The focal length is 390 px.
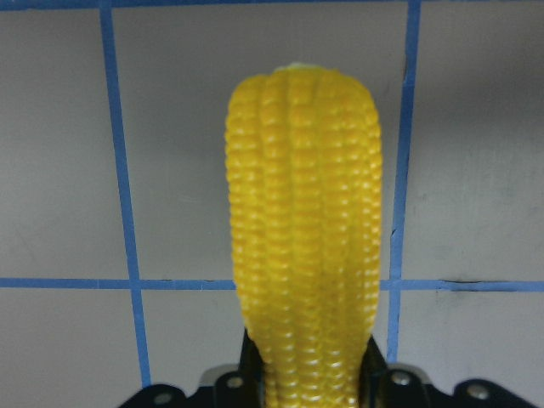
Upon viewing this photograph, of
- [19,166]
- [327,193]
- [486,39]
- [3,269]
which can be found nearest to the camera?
[327,193]

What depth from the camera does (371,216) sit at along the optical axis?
0.12m

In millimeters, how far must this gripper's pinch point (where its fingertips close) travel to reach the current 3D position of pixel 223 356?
244

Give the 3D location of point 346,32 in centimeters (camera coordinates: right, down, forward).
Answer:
(5.5, -13.2, 30.4)

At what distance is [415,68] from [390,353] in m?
0.26

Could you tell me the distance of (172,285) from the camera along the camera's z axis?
1.187ft

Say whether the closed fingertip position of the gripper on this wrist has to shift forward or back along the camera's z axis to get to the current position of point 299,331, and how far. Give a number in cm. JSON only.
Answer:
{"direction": "back", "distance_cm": 4.1}

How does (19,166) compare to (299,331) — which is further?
(19,166)

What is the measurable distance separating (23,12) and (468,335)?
471mm

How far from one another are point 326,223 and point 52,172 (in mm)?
308

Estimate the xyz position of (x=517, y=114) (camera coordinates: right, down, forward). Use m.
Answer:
(0.194, -0.072, 0.315)

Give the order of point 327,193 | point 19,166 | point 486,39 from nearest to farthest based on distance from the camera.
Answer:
point 327,193
point 486,39
point 19,166

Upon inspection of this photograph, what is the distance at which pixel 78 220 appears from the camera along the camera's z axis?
1.144 ft

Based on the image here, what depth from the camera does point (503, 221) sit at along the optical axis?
1.108 feet

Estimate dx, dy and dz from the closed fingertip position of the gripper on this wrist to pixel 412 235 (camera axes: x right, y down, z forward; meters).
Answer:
(0.108, -0.031, 0.183)

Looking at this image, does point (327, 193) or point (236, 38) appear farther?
point (236, 38)

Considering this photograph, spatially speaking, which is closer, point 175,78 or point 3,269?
point 175,78

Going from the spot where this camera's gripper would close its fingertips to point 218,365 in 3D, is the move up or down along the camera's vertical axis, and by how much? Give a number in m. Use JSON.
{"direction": "down", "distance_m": 0.100}

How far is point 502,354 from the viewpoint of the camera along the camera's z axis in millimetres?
370

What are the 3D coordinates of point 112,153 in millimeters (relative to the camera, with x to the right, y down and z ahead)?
(-138, -42, 333)

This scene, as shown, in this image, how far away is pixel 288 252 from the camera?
0.379ft

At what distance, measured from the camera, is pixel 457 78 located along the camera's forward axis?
0.31 m

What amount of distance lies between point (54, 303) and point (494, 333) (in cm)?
41.3

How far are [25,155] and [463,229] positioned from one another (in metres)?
0.38

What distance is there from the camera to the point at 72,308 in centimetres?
37.1

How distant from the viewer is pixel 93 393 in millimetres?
395
